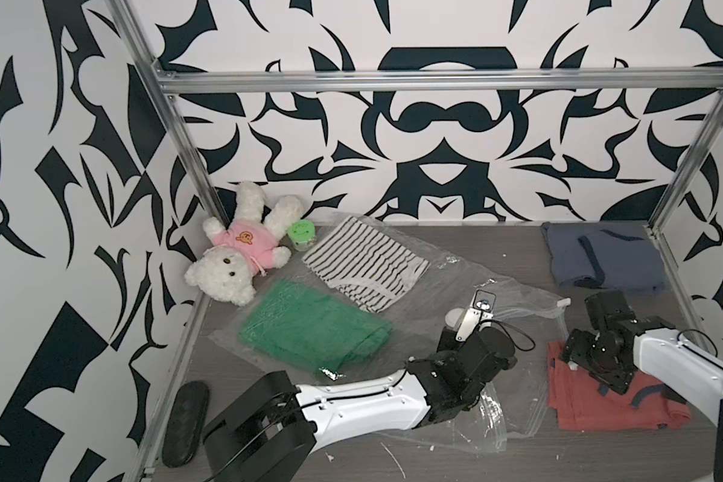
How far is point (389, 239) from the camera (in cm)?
116.6
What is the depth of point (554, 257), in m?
1.136
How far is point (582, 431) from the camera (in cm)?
88.3
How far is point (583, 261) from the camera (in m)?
1.135
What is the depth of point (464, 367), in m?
0.633
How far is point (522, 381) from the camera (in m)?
0.944
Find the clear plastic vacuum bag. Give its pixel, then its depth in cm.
(368, 300), 105.2 cm
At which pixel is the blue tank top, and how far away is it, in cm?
(589, 254), 114.7 cm
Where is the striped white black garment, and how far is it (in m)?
(376, 271), 1.116 m
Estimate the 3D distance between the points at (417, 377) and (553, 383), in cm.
41.7
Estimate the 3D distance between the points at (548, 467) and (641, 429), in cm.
20.4
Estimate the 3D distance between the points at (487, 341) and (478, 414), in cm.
22.2
